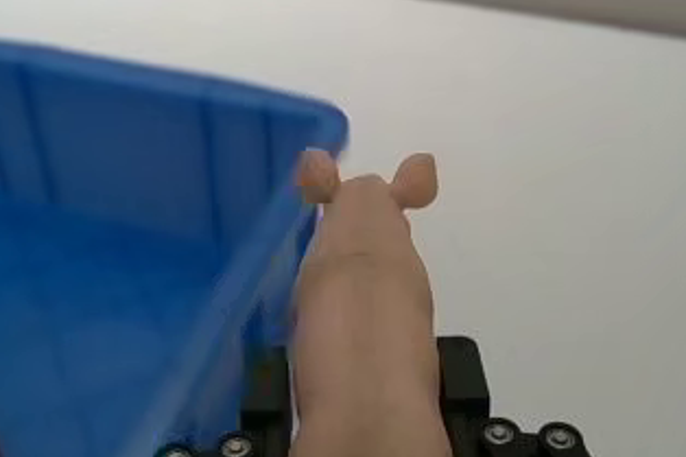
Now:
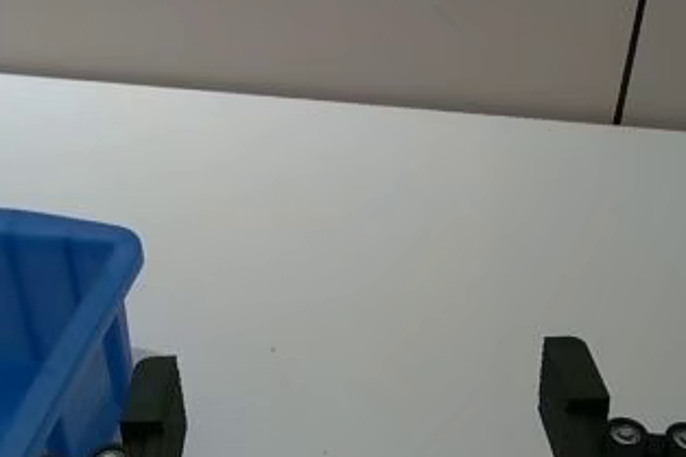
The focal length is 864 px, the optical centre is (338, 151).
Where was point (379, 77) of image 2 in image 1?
out of view
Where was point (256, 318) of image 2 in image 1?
[443, 223]
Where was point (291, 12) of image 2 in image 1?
out of view
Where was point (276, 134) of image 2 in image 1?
[460, 41]
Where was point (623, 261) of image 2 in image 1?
out of view
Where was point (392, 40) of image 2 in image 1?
out of view
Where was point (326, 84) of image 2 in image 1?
out of view
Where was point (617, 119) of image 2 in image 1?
out of view
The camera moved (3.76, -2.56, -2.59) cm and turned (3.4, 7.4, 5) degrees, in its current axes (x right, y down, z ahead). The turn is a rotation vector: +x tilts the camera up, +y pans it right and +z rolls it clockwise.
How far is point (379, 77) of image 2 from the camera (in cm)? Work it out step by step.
Match in image 1: out of view, so can't triangulate
Estimated depth ~ 54.2 cm
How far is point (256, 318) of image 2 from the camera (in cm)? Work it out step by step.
Match in image 1: (443, 223)
Lens distortion: small
Without the rotation = (443, 223) rotated by (-3.4, -7.4, -5) degrees = (339, 270)
Shift in x = 339 - 256 = 83 px
Pixels from centre = 339 - 338 = 1 px
Depth = (focal length * move right - pixels from centre * move ahead) / shift = (864 * 3.76 - 1 * (-2.59)) / 83 = (3248.64 - (-2.59)) / 83 = 3251.23 / 83 = 39.2 cm
